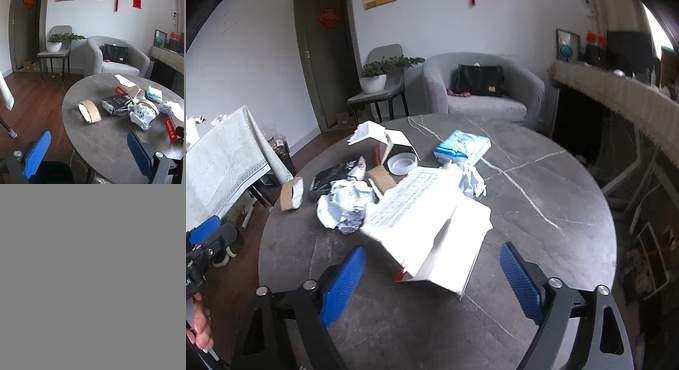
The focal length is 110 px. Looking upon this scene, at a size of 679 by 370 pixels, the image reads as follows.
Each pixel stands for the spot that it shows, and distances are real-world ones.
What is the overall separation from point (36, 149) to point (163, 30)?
6.753 ft

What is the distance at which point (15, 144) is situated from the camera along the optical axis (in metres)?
0.603

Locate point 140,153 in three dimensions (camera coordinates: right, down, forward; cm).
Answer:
(4.2, 5.2, 7.7)

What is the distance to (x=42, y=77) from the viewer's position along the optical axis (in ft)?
4.609

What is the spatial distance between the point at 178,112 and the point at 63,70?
1.328m

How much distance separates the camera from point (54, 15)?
53.56 inches

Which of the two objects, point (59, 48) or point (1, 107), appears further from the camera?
point (59, 48)

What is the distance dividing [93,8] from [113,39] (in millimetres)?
592

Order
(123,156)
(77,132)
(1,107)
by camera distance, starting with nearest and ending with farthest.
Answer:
(123,156), (77,132), (1,107)

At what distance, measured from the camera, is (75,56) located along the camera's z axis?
1.683 m

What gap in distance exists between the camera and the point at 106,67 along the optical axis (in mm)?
1100

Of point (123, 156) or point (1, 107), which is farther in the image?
point (1, 107)

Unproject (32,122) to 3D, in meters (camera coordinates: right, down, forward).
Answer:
(-0.520, 0.257, 0.825)

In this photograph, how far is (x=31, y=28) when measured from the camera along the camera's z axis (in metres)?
1.932

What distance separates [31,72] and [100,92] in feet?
6.385

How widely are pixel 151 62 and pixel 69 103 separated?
1548mm

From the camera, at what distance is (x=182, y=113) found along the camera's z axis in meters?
0.178

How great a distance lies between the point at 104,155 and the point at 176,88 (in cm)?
176.7

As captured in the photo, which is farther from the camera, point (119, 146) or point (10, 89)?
point (10, 89)

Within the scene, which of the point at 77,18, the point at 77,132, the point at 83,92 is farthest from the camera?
the point at 77,18

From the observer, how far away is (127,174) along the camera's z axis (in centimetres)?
12.2

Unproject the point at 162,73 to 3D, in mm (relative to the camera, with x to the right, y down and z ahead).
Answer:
(1086, -309, 1428)

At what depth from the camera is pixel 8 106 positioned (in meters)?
0.507
